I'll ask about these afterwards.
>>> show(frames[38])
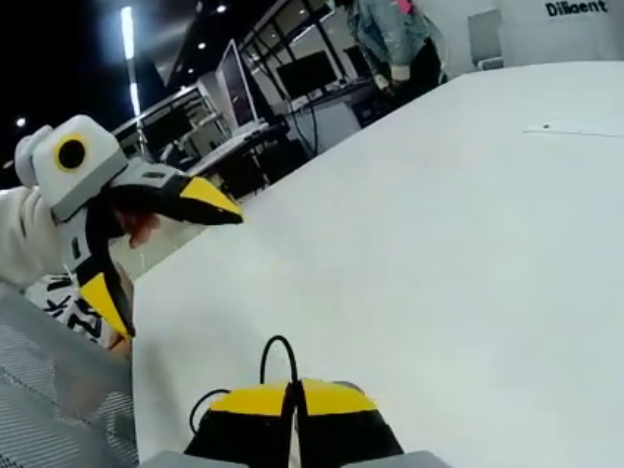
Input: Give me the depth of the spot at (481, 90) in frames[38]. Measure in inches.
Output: 24.4 inches.
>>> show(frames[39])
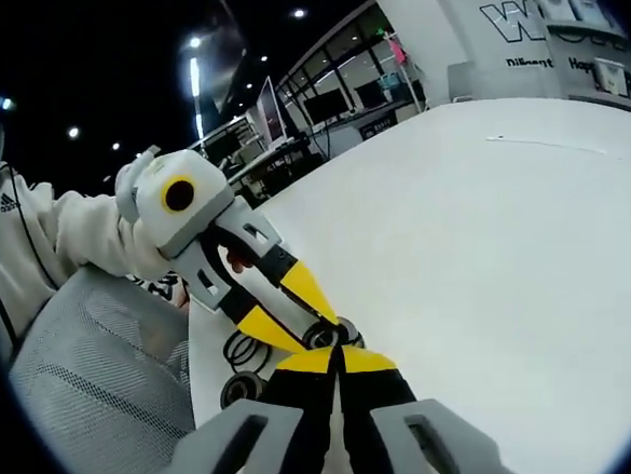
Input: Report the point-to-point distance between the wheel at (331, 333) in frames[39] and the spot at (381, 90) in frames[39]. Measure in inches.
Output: 115.5 inches.
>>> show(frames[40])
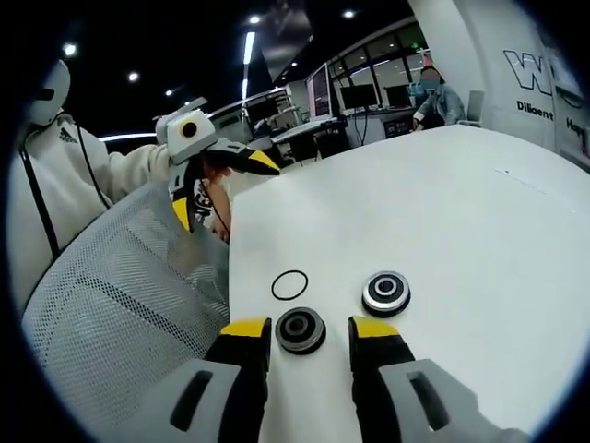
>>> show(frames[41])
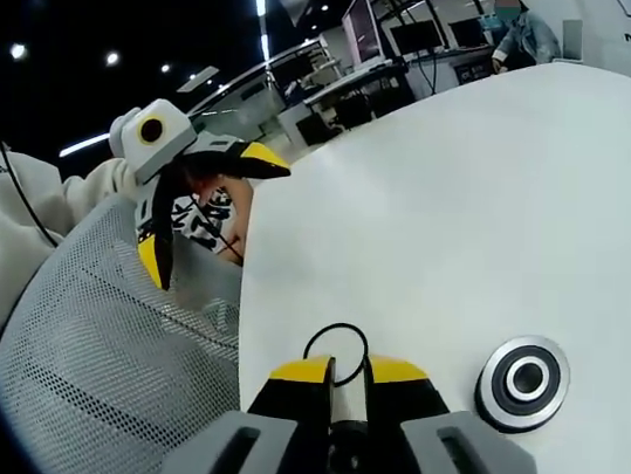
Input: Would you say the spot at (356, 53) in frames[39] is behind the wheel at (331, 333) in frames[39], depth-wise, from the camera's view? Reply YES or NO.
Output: YES.
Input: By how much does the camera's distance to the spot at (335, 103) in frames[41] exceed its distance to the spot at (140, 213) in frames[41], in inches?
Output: 118.0 inches.
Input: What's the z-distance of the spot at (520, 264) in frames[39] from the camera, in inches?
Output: 4.5 inches.
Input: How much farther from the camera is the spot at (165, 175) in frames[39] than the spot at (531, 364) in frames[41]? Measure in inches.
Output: 2.7 inches.
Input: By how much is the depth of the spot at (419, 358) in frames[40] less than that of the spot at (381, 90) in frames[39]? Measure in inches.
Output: 86.1 inches.
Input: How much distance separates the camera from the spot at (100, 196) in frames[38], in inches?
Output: 8.3 inches.
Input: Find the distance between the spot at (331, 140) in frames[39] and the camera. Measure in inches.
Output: 85.1 inches.
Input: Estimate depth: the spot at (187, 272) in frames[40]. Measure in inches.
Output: 8.9 inches.
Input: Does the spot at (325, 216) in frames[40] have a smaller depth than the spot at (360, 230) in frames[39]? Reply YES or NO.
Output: NO.
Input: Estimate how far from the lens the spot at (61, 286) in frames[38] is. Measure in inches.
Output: 23.5 inches.
